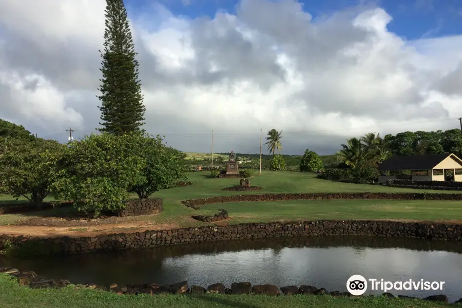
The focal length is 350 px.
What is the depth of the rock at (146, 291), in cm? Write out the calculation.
Edge pixels: (138, 291), (152, 291)
Real span ≈ 31.5 cm
Span in pixels = 152 - 138 = 14 px
Depth = focal length · real span / span in pixels = 350 · 31.5 / 14 = 787.5 cm
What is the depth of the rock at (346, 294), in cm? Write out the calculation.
Edge pixels: (339, 294), (353, 295)
Real span ≈ 29.2 cm
Span in pixels = √((353 - 339)² + (295 - 294)²) = 14 px
Depth = focal length · real span / span in pixels = 350 · 29.2 / 14 = 730.0 cm
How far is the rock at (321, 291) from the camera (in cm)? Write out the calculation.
Edge pixels: (314, 292), (329, 292)
Real span ≈ 31.0 cm
Span in pixels = 329 - 314 = 15 px
Depth = focal length · real span / span in pixels = 350 · 31.0 / 15 = 723.3 cm
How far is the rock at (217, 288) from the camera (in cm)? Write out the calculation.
Edge pixels: (206, 288), (225, 289)
Real span ≈ 40.6 cm
Span in pixels = √((225 - 206)² + (289 - 288)²) = 19 px
Depth = focal length · real span / span in pixels = 350 · 40.6 / 19 = 747.9 cm
